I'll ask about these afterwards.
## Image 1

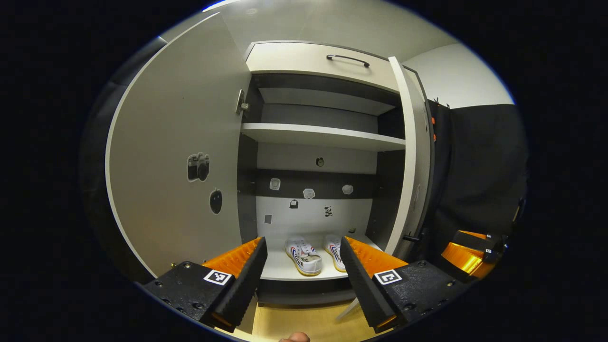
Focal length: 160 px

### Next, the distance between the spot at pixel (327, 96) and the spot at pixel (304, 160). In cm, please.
26.7 centimeters

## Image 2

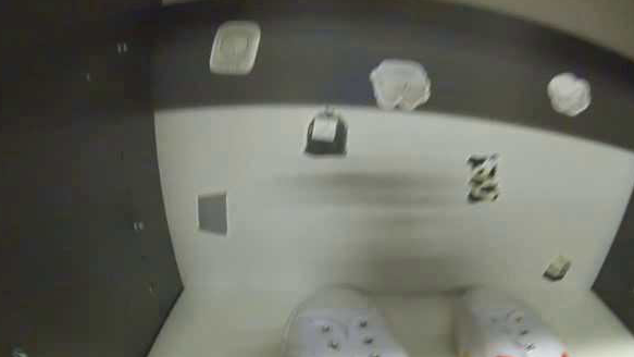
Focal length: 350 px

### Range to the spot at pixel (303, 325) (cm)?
23.0 centimeters

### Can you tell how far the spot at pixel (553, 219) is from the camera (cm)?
26.2 centimeters

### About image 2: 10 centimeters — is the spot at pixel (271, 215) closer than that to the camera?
no

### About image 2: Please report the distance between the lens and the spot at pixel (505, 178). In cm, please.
25.6 centimeters

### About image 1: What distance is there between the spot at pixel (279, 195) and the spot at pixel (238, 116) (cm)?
36.2 centimeters

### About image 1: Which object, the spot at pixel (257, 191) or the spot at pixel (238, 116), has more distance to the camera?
the spot at pixel (257, 191)

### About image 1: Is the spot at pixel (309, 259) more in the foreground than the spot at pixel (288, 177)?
yes

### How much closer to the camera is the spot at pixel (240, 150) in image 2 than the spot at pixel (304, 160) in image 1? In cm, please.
28.2 centimeters

